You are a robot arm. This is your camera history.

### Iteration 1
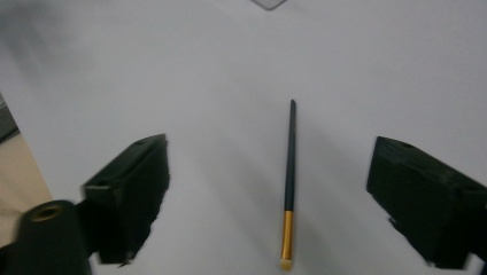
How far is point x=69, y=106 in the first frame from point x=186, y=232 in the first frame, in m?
0.194
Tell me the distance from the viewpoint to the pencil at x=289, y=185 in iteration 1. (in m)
0.215

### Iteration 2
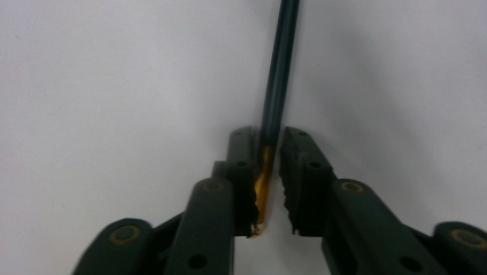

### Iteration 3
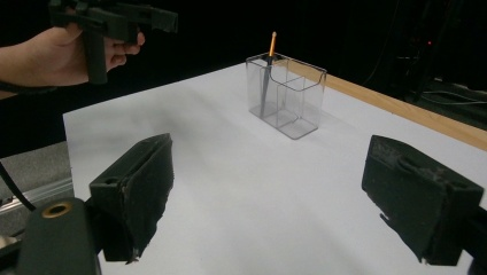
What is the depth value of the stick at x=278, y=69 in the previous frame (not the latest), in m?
0.100
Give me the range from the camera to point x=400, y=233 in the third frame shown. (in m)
0.076
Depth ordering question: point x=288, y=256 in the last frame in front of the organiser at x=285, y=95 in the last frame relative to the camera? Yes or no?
yes
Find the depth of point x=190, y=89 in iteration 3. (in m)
0.576
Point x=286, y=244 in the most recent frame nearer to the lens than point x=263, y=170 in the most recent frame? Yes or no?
yes
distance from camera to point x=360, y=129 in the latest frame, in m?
0.412
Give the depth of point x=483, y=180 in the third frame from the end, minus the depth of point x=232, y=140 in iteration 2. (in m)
0.120
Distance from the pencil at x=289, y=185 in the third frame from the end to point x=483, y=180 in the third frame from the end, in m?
0.159
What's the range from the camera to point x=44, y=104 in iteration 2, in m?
0.106
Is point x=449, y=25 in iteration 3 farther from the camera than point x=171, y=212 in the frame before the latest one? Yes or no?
yes
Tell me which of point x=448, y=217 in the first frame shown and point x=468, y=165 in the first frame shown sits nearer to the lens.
point x=448, y=217 in the first frame shown
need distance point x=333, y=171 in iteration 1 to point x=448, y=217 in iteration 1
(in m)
0.160
